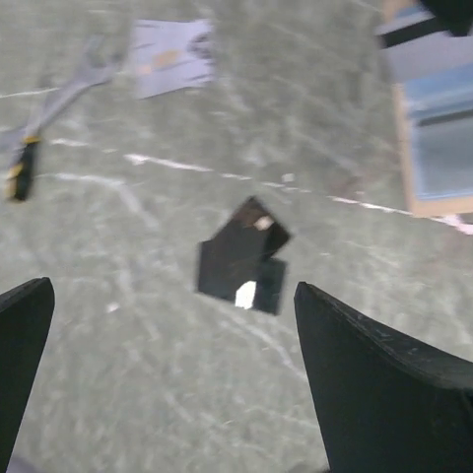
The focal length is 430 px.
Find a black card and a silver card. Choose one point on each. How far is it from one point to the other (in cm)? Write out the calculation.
Black card: pixel (245, 260), depth ~ 40.4 cm
Silver card: pixel (172, 58), depth ~ 40.2 cm
Offset in the image plane ~ 20.4 cm
Depth offset = 40.4 - 40.2 = 0.2 cm
Straight-line distance = sqrt(offset in the image plane**2 + depth offset**2) = sqrt(20.4**2 + 0.2**2) = 20.4 cm
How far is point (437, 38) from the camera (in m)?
0.26
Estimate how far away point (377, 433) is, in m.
0.08
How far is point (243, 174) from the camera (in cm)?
38.9
